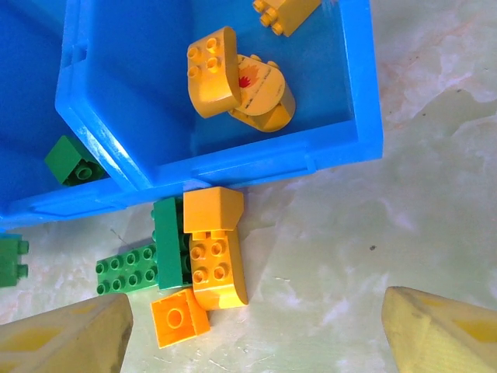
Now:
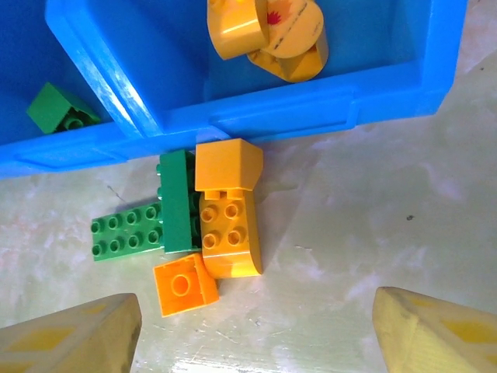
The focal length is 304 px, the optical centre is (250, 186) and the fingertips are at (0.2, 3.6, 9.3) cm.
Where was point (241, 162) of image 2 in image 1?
[221, 207]
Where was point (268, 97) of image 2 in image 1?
[238, 153]
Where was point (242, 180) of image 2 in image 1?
[223, 222]
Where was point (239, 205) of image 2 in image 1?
[222, 244]
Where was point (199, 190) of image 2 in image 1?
[187, 232]
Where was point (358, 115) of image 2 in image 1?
[315, 163]
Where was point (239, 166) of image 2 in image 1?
[219, 210]
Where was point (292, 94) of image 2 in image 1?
[259, 149]
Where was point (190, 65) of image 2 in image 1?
[177, 123]
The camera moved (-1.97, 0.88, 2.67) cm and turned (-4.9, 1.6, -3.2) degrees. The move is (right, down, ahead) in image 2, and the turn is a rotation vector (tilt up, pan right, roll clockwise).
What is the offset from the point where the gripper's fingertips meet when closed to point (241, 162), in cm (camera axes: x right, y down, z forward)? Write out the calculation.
In image 1: (221, 207)
Lens distortion: small
Without the rotation = (221, 207) rotated by (4.9, -1.6, 3.2) degrees = (212, 179)
Parallax in x = 212 - 241 = -29 px
Pixels from centre = 212 - 250 = -38 px
Depth = (focal length * move right - pixels from centre * move ahead) / parallax = (304 * (-1.97) - (-38) * 2.67) / (-29) = (-598.88 - (-101.46)) / (-29) = -497.42 / (-29) = 17.2 cm
Right of the camera = (x - centre x) * depth / focal length = (241 - 250) * 17.2 / 304 = -0.5 cm
Down from the camera = (y - centre y) * depth / focal length = (162 - 186) * 17.2 / 304 = -1.4 cm
From the fingertips = (right, down, depth) - fingertips = (-0.5, -1.4, 17.2) - (0.2, 3.6, 9.3) = (-0.7, -5.0, 7.9) cm
Between the fingers? no
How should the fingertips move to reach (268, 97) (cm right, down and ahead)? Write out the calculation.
In image 1: (238, 153)
Lens distortion: small
Without the rotation = (238, 153) rotated by (4.9, -1.6, 3.2) degrees = (232, 125)
Parallax in x = 232 - 268 = -36 px
Pixels from centre = 232 - 250 = -18 px
Depth = (focal length * move right - pixels from centre * move ahead) / parallax = (304 * (-1.97) - (-18) * 2.67) / (-36) = (-598.88 - (-48.06)) / (-36) = -550.82 / (-36) = 15.3 cm
Right of the camera = (x - centre x) * depth / focal length = (268 - 250) * 15.3 / 304 = 0.9 cm
Down from the camera = (y - centre y) * depth / focal length = (97 - 186) * 15.3 / 304 = -4.5 cm
From the fingertips = (right, down, depth) - fingertips = (0.9, -4.5, 15.3) - (0.2, 3.6, 9.3) = (0.7, -8.1, 6.0) cm
Between the fingers? no
